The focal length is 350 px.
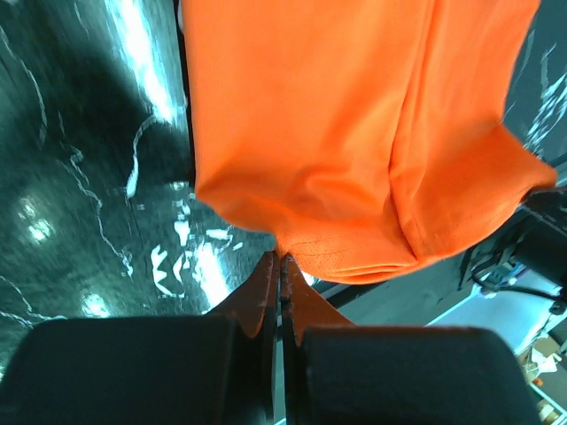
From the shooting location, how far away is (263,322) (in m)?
0.073

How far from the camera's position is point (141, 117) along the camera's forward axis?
138 millimetres

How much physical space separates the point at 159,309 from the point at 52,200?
84 millimetres

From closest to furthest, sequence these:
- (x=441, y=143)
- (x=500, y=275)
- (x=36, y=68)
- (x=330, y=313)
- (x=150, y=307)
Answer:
(x=330, y=313)
(x=36, y=68)
(x=150, y=307)
(x=441, y=143)
(x=500, y=275)

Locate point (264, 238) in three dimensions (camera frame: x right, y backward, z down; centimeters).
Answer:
(-1.2, -20.8, 1.4)

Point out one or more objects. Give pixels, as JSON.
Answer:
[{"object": "hem", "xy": [372, 256]}]

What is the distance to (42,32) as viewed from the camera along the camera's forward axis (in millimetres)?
110

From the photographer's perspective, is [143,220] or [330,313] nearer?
[330,313]

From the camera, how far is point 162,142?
148mm

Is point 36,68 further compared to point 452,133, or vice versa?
point 452,133

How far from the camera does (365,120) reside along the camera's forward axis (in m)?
0.186

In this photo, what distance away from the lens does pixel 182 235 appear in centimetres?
17.7

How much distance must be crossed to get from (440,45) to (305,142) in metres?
0.093

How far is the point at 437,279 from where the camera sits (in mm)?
355

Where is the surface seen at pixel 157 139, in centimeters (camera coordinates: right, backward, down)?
(-5.4, -14.6, -3.2)

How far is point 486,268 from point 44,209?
421 millimetres

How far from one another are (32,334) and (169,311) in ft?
0.572

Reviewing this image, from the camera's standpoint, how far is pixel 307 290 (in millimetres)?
97
